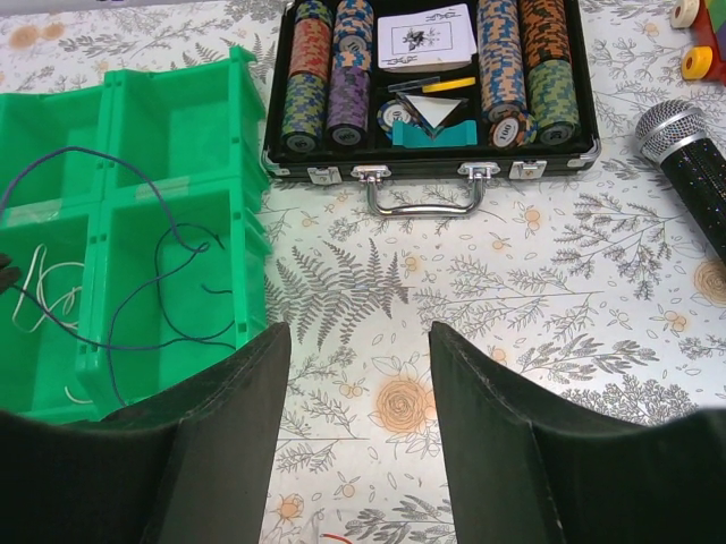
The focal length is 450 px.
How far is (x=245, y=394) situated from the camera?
9.4cm

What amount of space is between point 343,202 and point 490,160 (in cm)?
14.0

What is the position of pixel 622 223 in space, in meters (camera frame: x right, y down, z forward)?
(0.226, -0.047, 0.387)

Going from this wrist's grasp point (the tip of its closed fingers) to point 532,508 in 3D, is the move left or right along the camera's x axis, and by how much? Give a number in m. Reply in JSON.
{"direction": "right", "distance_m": 0.025}

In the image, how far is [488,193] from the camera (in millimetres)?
412

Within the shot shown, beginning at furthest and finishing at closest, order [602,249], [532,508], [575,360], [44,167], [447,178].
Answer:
[44,167]
[447,178]
[602,249]
[575,360]
[532,508]

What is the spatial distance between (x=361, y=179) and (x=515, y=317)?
0.180 m

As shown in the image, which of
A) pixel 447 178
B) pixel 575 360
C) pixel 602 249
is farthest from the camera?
pixel 447 178

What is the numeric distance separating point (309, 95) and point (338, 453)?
1.050 ft

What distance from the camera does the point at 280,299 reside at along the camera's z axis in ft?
1.324

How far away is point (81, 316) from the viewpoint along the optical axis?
1.093 ft

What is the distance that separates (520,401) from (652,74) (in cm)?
48.6

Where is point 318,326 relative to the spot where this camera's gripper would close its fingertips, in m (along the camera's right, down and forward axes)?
(-0.038, 0.025, 0.242)

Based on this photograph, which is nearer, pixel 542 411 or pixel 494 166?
pixel 542 411

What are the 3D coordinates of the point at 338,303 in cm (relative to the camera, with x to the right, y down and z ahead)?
(-2.2, 2.3, 39.6)

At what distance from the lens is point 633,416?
33.6 centimetres

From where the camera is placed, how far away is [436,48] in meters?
0.440

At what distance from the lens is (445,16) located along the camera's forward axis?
1.474 ft

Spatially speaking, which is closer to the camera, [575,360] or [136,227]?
[575,360]

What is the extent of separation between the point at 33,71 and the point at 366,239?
1.581 feet

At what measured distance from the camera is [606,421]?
72 mm

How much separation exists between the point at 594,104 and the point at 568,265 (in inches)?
6.79

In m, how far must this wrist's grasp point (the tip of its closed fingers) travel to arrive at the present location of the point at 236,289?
0.198

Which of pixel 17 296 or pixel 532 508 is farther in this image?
pixel 17 296

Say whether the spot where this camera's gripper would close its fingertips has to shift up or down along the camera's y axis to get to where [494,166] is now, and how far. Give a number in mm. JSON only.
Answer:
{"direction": "up", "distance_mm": 115}

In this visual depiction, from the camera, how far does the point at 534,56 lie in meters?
0.408

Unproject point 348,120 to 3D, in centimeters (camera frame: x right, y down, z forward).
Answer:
(-1.3, -14.1, 40.2)
